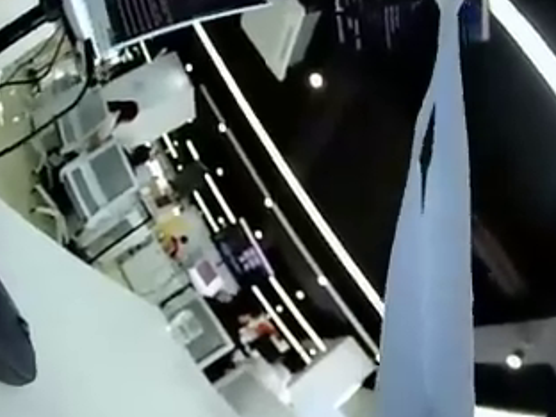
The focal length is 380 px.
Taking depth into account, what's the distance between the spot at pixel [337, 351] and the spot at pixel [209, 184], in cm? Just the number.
372.7
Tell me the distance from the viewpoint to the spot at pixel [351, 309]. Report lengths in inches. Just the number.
209.5
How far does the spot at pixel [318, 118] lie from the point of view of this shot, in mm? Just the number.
3876
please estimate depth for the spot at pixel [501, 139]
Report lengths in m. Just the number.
2.167
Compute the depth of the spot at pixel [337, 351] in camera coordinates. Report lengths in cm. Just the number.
567.9
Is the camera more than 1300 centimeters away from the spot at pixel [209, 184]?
no
